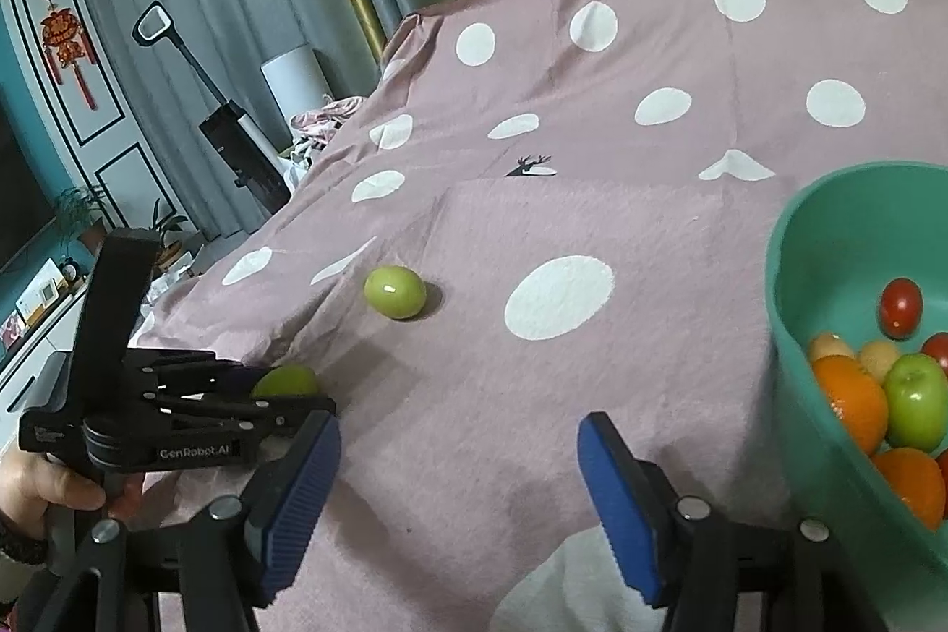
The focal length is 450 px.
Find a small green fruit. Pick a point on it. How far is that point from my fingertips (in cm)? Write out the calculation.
Where the fingertips would meet: pixel (468, 429), depth: about 12.9 cm
Small green fruit: pixel (395, 289), depth: about 28.8 cm
Forward = object depth - fingertip depth = 28.8 - 12.9 = 15.9 cm
Right of the fingertips: about -4.7 cm
Down from the fingertips: about -4.8 cm
Total distance = sqrt(forward^2 + right^2 + down^2) = sqrt(15.9^2 + (-4.7)^2 + (-4.8)^2) = 17.3 cm
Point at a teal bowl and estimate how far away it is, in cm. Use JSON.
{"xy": [821, 293], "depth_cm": 15.6}
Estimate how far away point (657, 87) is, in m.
0.44
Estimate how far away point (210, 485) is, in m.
0.20
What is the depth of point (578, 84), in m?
0.52
